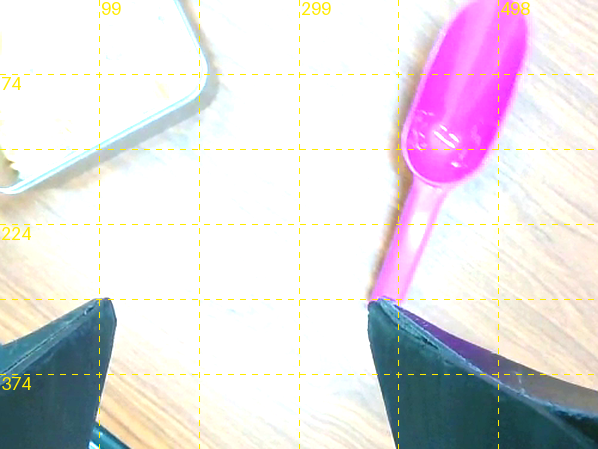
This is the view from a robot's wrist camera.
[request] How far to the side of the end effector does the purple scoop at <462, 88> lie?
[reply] Right 0.150 m.
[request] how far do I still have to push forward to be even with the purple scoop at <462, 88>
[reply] 0.207 m.
